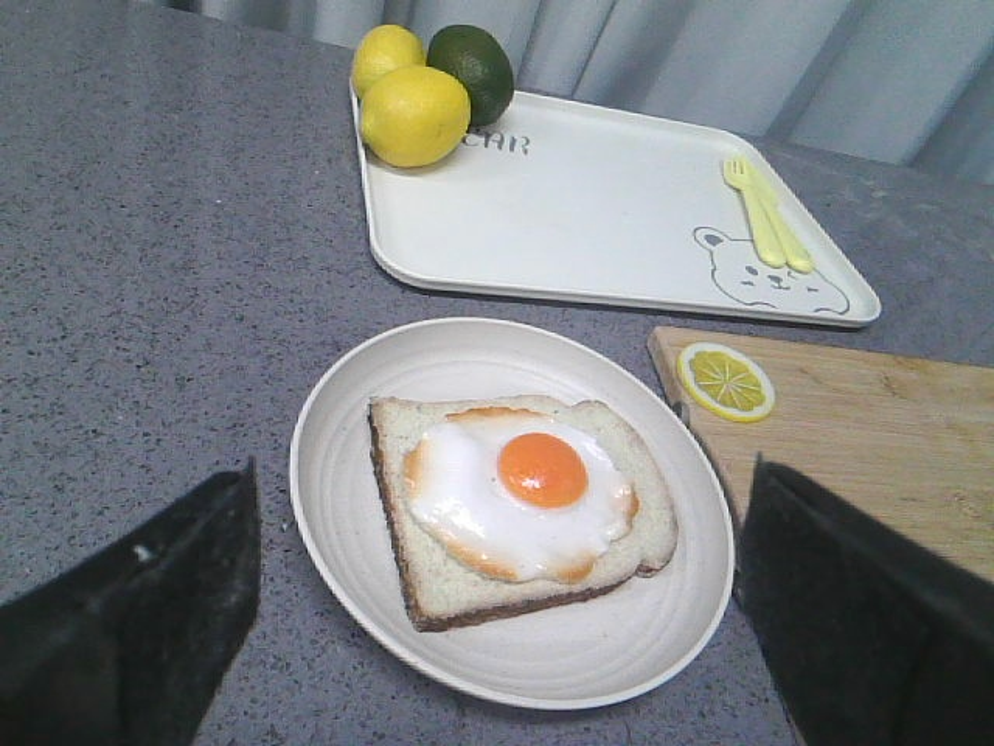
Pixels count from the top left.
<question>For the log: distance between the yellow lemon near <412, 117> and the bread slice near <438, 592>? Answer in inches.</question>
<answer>12.7 inches</answer>
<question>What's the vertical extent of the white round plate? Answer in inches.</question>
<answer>0.9 inches</answer>
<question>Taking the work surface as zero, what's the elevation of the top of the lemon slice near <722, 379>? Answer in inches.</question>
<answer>0.6 inches</answer>
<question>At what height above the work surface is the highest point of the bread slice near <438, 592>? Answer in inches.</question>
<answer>0.9 inches</answer>
